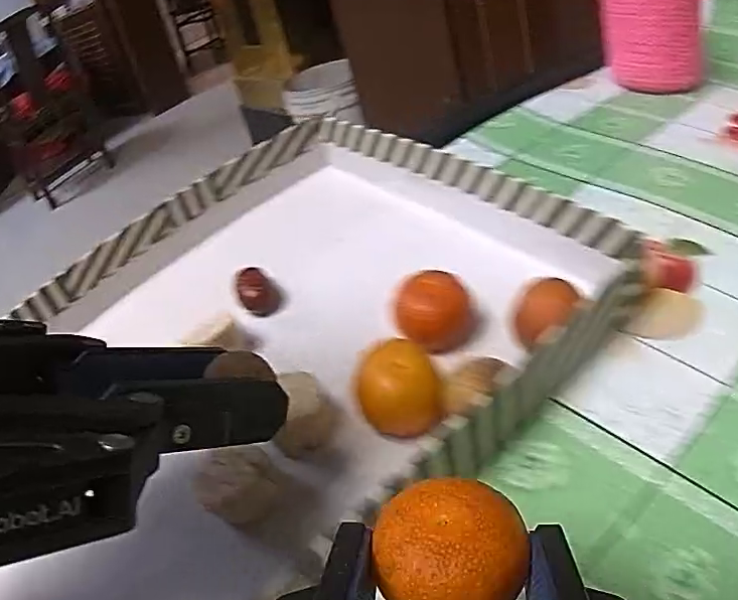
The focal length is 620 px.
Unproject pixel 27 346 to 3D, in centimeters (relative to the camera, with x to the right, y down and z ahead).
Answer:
(-10.1, 1.0, 16.2)

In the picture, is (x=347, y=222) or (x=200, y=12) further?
(x=200, y=12)

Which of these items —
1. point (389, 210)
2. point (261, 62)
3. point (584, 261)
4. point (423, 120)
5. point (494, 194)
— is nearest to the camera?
point (584, 261)

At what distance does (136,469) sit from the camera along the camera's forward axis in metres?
0.116

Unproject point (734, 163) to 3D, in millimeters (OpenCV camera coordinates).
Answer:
(218, -90, 325)

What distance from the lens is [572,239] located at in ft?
0.852

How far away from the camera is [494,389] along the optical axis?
18.9 centimetres

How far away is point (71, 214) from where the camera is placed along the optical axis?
2713 mm

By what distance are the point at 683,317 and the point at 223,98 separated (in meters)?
3.531

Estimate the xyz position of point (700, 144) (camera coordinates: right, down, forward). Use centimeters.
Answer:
(20.8, -10.7, 35.0)

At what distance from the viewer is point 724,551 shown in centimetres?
15.9

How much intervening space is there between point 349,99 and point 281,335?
1.695 meters

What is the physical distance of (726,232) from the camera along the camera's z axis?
276 mm

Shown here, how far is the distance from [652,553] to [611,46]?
0.395 metres

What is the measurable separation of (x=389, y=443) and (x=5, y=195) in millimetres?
4021

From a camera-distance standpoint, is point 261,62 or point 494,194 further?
point 261,62

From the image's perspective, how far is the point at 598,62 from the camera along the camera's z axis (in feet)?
1.579

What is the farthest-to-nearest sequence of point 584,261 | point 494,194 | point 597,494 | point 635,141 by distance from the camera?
point 635,141 → point 494,194 → point 584,261 → point 597,494

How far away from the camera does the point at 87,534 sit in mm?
105

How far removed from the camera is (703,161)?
0.333 meters

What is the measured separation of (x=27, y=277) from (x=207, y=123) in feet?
4.172

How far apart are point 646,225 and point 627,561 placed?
0.187m

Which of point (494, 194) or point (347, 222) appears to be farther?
point (347, 222)
